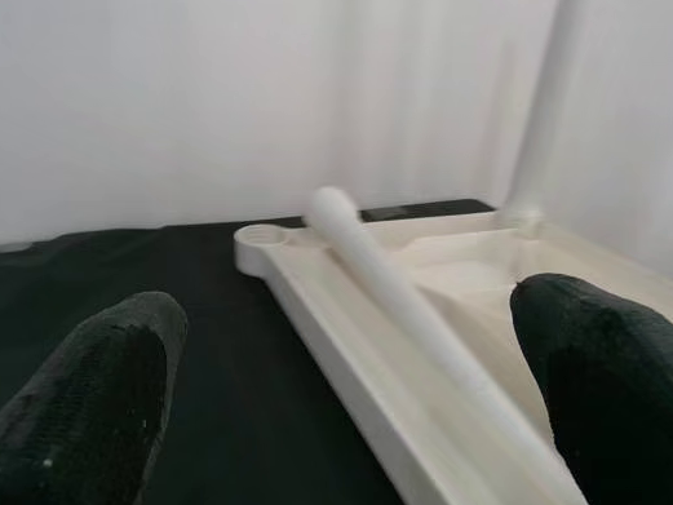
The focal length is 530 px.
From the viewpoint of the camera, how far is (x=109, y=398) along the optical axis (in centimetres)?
6.6

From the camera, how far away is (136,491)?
73 millimetres

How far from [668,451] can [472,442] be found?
0.254 m

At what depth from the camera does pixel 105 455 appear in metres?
0.064

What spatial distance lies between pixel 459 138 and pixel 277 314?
41.3 cm

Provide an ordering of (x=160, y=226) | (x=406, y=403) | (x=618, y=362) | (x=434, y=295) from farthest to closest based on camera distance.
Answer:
(x=160, y=226) > (x=434, y=295) > (x=406, y=403) > (x=618, y=362)

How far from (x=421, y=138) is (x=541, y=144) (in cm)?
18.1

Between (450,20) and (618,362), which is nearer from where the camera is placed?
(618,362)

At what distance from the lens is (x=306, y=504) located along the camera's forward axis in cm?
28.6

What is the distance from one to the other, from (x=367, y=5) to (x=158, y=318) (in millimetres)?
580

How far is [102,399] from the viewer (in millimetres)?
65

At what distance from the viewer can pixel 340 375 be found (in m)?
0.344

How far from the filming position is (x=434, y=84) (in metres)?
0.671

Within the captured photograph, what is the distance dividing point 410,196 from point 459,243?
0.230 meters

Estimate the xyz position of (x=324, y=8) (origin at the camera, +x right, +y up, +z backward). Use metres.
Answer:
(-0.013, 0.264, -0.568)

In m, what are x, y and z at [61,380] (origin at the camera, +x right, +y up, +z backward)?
(-0.035, -0.016, -0.065)

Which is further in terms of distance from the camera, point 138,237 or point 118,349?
point 138,237

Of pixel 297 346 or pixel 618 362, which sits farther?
pixel 297 346

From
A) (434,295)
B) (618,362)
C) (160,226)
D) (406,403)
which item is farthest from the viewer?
(160,226)

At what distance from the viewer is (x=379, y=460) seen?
313mm

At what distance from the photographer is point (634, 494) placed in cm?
6.8

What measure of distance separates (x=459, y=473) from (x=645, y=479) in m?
0.239

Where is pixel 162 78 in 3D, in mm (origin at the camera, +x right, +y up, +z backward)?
(-178, 178, -530)
